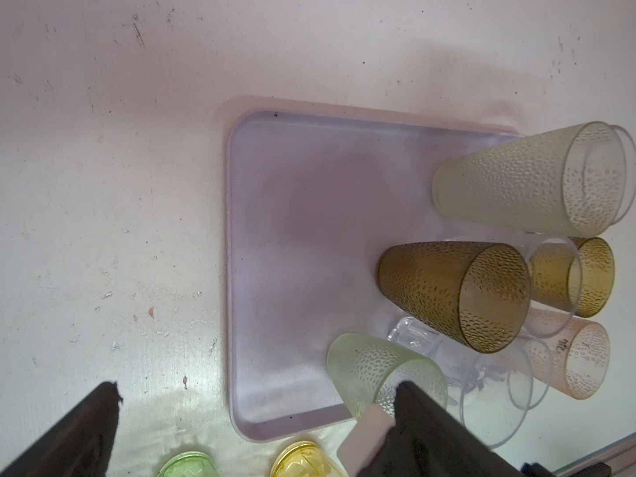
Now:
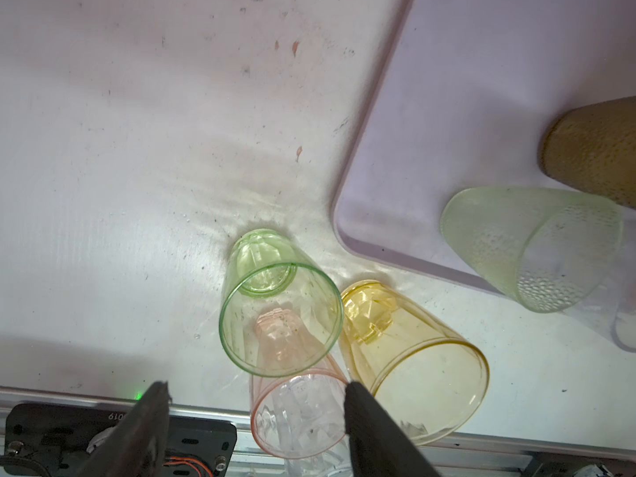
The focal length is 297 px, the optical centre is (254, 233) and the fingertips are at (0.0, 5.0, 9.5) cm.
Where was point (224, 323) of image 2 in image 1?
out of view
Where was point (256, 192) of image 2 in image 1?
[159, 430]
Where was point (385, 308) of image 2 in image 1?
[315, 462]
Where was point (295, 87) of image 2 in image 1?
[162, 337]
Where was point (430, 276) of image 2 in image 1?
[336, 423]
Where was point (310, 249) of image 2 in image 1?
[228, 448]
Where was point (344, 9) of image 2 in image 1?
[181, 270]
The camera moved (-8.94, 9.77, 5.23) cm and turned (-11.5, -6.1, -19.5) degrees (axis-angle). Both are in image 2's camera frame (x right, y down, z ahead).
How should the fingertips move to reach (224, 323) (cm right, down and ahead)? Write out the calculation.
Match in image 1: out of view, so can't triangulate
Depth by eye ≈ 18.5 cm
Right of the camera ≈ -1.9 cm
Down from the camera ≈ 5.2 cm
Offset = (right, down, depth) - fingertips = (-1.9, 5.2, 18.5) - (0.0, 5.0, 9.5) = (-1.9, 0.2, 9.0) cm
Between the fingers? no
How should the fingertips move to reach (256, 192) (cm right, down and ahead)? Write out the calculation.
Match in image 1: (159, 430)
Lens distortion: small, but non-square pixels can throw off triangulation
Depth by eye ≈ 22.1 cm
Right of the camera ≈ 0.1 cm
Down from the camera ≈ -2.9 cm
Offset = (right, down, depth) - fingertips = (0.1, -2.9, 22.1) - (0.0, 5.0, 9.5) = (0.1, -7.9, 12.6) cm
Between the fingers? no
